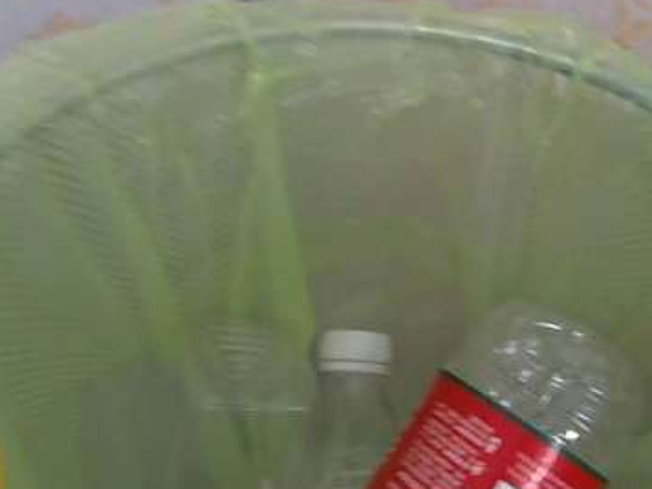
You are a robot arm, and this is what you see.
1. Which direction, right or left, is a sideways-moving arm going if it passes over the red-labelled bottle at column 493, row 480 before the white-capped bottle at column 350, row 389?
Left.
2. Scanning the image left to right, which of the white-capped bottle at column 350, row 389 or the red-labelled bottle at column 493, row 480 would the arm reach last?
The red-labelled bottle.
